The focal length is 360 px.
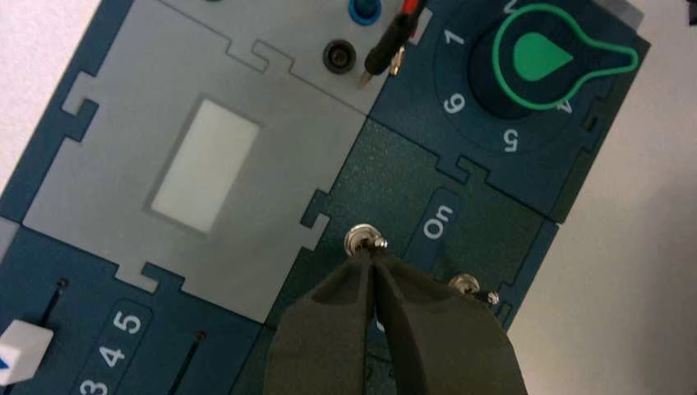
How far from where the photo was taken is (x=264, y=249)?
149 mm

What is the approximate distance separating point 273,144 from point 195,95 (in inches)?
1.40

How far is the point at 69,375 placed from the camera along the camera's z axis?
0.14 meters

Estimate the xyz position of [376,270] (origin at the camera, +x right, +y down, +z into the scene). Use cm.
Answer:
(1.0, 2.4, 12.4)

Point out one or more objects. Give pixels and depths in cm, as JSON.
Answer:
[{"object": "green knob", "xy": [538, 58], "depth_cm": 14.1}, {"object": "top switch", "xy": [362, 239], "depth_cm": 15.5}]

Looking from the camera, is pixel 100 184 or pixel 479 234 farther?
pixel 479 234

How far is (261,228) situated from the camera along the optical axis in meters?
0.15

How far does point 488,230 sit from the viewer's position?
6.52 inches

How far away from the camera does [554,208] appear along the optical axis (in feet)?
0.56

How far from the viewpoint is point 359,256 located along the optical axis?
12.6 cm

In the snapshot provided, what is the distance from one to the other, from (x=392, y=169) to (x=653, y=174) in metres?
0.14

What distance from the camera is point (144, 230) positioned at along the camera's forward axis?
0.462 ft

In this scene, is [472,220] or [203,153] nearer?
[203,153]

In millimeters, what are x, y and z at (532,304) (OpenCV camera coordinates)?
(92, 51, 176)

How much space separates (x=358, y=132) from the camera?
0.15 m

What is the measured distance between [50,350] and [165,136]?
0.313ft

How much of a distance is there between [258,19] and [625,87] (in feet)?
0.57
